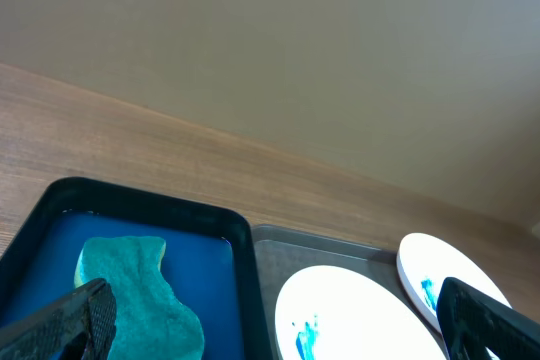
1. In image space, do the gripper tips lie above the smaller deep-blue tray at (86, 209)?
No.
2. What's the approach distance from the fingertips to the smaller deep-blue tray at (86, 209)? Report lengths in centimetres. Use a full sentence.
The fingertips would come level with the smaller deep-blue tray at (86, 209) after a forward move of 19.3 centimetres.
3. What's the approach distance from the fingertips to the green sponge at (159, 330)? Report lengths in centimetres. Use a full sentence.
The fingertips would come level with the green sponge at (159, 330) after a forward move of 8.1 centimetres.
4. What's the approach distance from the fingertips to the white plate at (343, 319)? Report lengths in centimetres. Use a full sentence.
The fingertips would come level with the white plate at (343, 319) after a forward move of 16.9 centimetres.
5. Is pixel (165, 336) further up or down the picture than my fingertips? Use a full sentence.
Pixel (165, 336) is further down in the picture.
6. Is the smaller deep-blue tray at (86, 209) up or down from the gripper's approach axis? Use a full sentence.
In the gripper's frame, pointing straight at the smaller deep-blue tray at (86, 209) requires the gripper to move down.
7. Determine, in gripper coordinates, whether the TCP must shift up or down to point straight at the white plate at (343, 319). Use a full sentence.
In the tool frame, pointing straight at the white plate at (343, 319) requires the gripper to move down.
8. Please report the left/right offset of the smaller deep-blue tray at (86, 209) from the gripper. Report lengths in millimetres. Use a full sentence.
The left-right offset of the smaller deep-blue tray at (86, 209) with respect to the end effector is 181 millimetres to the left.
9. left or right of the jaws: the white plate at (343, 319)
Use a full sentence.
Compared with the jaws, the white plate at (343, 319) is off to the right.
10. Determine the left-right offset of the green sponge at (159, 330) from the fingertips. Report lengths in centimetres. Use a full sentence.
Laterally, the green sponge at (159, 330) lies away from the gripper tips by 7.9 centimetres to the left.
